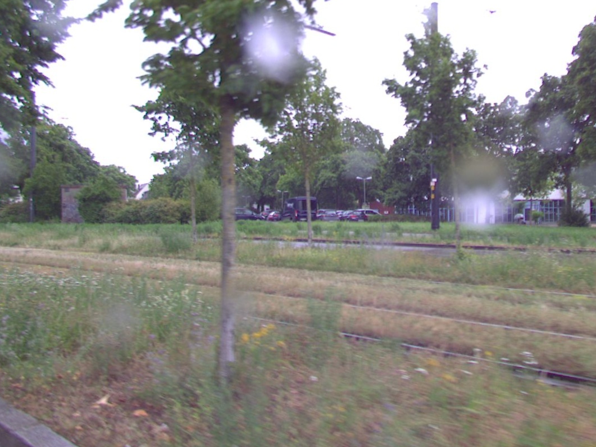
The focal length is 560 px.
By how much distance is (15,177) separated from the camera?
54.9 metres

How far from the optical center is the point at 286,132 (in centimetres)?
1849

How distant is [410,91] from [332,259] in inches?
182

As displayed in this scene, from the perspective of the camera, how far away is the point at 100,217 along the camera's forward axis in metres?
46.2

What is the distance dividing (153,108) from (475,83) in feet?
40.8

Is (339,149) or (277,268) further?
(339,149)

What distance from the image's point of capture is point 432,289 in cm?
982

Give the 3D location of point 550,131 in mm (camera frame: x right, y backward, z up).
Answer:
(13811, -28849, 4853)

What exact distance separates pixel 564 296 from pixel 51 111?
9.24 m

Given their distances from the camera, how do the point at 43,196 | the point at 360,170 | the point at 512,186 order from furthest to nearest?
the point at 360,170 → the point at 43,196 → the point at 512,186

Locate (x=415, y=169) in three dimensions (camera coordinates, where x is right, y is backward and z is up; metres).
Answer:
(10.26, -47.63, 4.53)

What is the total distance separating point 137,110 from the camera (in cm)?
2104

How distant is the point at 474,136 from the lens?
14088mm

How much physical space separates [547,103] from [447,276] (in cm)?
2299

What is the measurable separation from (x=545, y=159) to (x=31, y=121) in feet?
96.3

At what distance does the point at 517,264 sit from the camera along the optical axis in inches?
442

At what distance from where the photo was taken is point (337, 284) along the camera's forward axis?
10.5 meters

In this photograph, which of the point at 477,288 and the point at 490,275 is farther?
the point at 490,275

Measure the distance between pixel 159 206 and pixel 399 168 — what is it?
70.4ft

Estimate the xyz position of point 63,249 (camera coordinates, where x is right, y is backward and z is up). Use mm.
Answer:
(-9424, -24701, -986)

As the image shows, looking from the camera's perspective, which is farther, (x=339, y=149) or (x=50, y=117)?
(x=339, y=149)

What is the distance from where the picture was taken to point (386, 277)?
12.3 metres

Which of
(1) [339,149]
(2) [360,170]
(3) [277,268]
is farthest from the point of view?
(2) [360,170]
